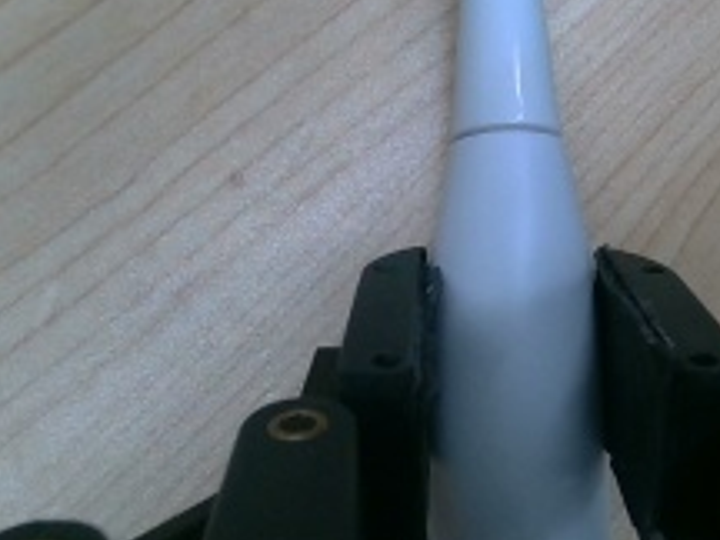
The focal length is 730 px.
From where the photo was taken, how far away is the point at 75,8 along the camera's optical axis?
0.119 m

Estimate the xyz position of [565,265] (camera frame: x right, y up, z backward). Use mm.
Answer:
(26, 1, -89)

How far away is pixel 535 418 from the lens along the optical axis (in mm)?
85

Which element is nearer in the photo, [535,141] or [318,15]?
[535,141]

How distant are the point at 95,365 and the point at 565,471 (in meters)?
0.071

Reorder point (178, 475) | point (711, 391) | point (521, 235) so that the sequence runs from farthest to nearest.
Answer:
point (178, 475) > point (521, 235) > point (711, 391)

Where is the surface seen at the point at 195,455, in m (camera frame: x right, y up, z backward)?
(-0.025, -0.028, -0.112)

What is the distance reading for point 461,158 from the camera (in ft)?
0.306

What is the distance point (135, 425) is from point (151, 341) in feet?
0.042

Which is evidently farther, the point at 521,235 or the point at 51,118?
the point at 51,118

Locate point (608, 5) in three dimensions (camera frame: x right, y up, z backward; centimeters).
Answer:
(4.1, 4.4, -11.7)

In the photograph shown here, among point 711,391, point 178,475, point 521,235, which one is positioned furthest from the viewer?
point 178,475

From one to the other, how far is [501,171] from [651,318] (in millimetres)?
26

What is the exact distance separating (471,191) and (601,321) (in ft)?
0.077

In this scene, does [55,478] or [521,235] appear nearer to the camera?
[521,235]

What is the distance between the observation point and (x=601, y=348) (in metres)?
0.090

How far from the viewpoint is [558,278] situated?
88 millimetres

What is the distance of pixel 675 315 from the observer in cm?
7.7

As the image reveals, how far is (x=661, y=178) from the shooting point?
0.114 meters

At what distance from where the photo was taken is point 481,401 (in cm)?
8.7

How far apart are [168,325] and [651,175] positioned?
8.0 cm

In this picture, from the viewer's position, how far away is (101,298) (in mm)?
115

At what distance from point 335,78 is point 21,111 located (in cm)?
4.9
